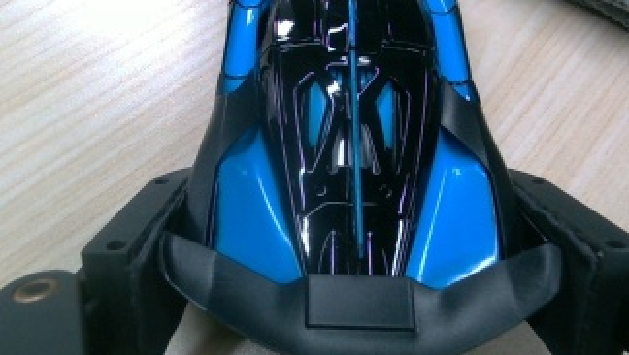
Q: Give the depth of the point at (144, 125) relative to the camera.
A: 4.9 inches
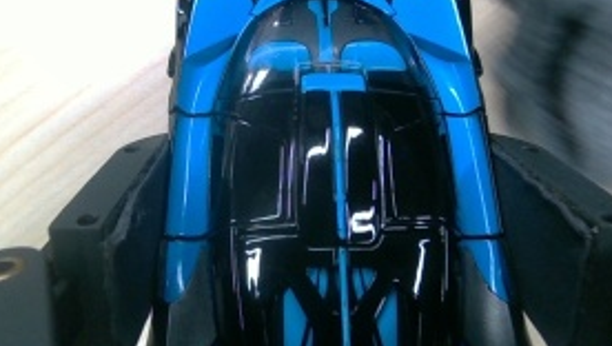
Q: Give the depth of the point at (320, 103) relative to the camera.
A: 3.1 inches
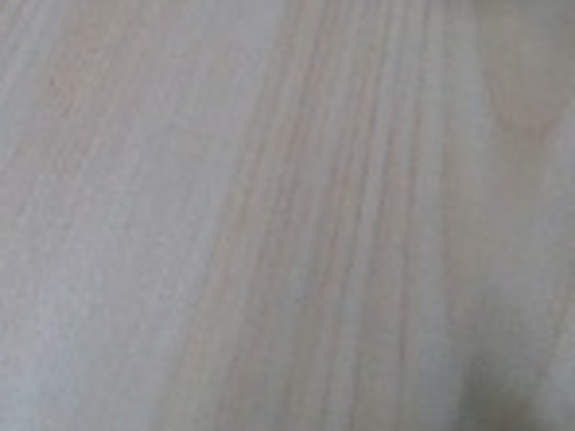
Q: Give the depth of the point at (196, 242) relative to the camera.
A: 4.4 inches
